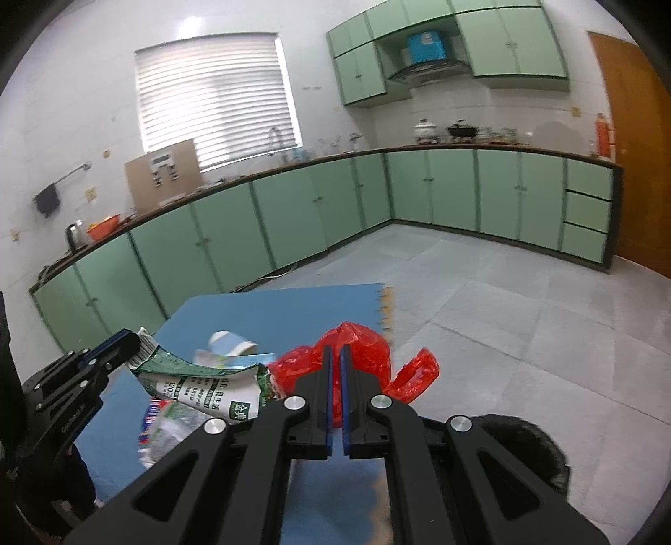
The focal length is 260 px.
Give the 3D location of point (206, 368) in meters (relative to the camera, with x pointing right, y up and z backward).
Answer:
(-0.098, -0.063, -0.170)

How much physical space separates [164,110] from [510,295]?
9.145 feet

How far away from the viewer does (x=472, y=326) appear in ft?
3.500

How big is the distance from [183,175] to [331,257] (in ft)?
4.311

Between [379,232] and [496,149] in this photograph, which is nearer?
[496,149]

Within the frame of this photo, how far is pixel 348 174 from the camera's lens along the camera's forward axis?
205.3cm

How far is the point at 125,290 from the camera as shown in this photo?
1212mm

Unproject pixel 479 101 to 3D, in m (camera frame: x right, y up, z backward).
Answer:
(1.334, 1.708, -1.649)

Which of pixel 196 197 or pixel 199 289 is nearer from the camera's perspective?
pixel 196 197

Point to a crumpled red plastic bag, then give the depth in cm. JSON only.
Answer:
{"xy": [371, 356], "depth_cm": 13.4}

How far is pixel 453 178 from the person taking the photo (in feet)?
5.982

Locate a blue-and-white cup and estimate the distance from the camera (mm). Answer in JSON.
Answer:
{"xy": [229, 342], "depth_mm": 393}

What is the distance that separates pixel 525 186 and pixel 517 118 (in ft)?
2.620

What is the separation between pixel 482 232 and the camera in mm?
1851

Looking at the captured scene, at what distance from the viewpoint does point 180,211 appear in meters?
1.336

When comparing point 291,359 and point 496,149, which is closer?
point 291,359

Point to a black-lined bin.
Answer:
[529, 445]

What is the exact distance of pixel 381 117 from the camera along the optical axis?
2.592m

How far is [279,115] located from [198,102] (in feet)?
2.586

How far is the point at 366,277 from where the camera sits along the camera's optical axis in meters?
1.668
